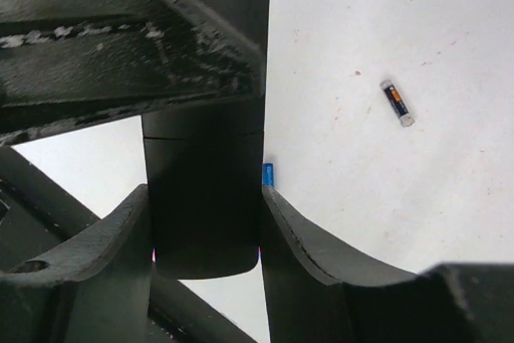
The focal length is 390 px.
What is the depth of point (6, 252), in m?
0.395
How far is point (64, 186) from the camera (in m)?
0.403
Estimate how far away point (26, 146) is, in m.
0.423
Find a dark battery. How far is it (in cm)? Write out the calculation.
Pixel: (388, 87)
Edge pixels: (384, 80), (409, 125)
Apparent size = sqrt((409 - 384)^2 + (125 - 80)^2) = 51 px
True size ≈ 4.6 cm
Depth = focal length * true size / apparent size = 390 * 4.6 / 51 = 35.2 cm
